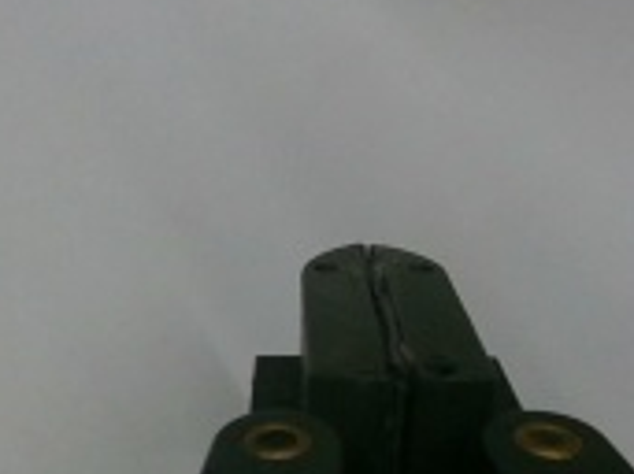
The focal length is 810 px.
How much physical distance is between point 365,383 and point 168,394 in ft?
0.216

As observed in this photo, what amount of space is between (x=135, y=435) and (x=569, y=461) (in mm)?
81

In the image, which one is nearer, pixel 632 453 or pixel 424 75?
pixel 632 453

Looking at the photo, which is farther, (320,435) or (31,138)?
(31,138)

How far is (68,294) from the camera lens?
141mm

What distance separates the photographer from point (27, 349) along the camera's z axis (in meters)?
0.136

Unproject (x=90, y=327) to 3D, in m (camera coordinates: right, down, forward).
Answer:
(-0.039, 0.016, 0.139)

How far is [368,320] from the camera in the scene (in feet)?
0.285

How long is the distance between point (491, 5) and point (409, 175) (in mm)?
50

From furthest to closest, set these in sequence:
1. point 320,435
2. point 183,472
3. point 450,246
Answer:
point 450,246, point 183,472, point 320,435

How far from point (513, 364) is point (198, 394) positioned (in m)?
0.055

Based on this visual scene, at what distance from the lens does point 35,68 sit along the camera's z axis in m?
0.164

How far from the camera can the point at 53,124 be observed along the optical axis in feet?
0.518

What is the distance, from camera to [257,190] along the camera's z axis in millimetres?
154

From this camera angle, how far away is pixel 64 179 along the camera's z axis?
0.499 feet

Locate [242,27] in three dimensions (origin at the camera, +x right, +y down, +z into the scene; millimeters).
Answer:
(-16, -44, 173)

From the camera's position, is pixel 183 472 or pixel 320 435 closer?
pixel 320 435

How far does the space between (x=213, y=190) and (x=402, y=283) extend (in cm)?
6.9

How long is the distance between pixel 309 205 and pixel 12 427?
6.6cm

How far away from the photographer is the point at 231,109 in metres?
0.163

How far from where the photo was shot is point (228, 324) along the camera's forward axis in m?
0.141

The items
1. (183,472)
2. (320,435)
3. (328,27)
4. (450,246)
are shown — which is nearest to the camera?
(320,435)

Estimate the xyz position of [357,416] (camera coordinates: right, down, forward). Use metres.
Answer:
(0.004, 0.017, 0.077)
